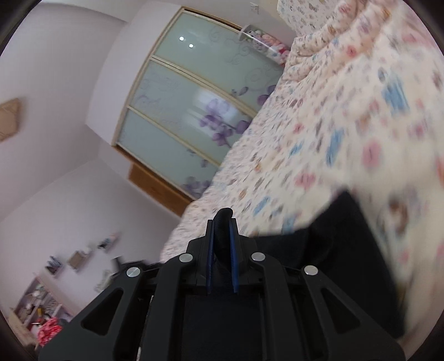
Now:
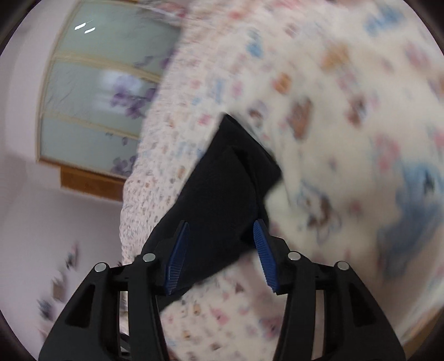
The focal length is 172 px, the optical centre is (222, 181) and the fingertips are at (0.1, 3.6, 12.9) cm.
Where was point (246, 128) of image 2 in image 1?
[372, 226]
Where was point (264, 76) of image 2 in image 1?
[416, 145]
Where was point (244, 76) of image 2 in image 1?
[379, 135]
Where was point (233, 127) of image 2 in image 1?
[358, 216]
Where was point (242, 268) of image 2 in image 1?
out of view
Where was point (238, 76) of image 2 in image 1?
[368, 132]
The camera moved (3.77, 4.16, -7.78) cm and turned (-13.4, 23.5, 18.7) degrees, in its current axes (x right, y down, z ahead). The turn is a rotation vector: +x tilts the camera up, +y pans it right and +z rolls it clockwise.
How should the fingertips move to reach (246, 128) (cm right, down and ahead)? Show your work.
Same point in image 1: (372, 226)
Lens distortion: too large to triangulate
Depth by eye: about 19.5 cm
Right of the camera: about 2.8 cm
Down from the camera: about -6.3 cm
From the fingertips = (right, down, depth) - fingertips = (2.8, -6.3, 19.5) - (0.1, 3.6, 12.9) = (2.7, -9.9, 6.6) cm
Is that point where the fingertips would close? no
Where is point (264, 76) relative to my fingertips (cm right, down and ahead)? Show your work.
Same point in image 1: (416, 145)
Lens distortion: too large to triangulate
Depth by eye: about 16.7 cm
Right of the camera: about 4.8 cm
Down from the camera: about -12.1 cm
From the fingertips = (right, down, depth) - fingertips = (4.8, -12.1, 16.7) - (0.1, 3.6, 12.9) = (4.7, -15.7, 3.8) cm
Is that point where the fingertips would close? no
